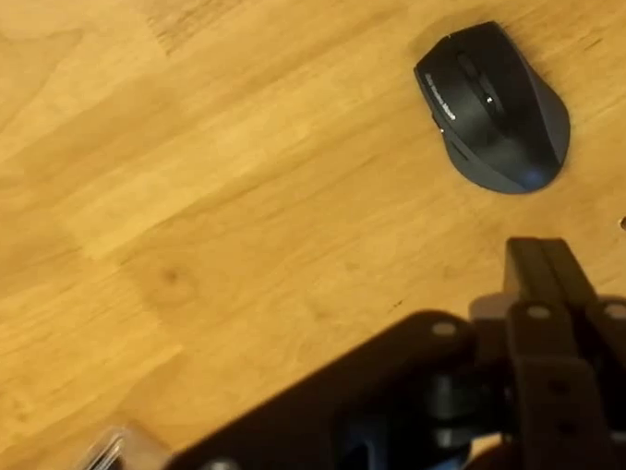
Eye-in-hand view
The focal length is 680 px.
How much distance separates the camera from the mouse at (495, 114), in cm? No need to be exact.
37 centimetres
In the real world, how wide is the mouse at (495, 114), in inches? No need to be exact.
3 inches
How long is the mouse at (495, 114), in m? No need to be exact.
0.10 metres
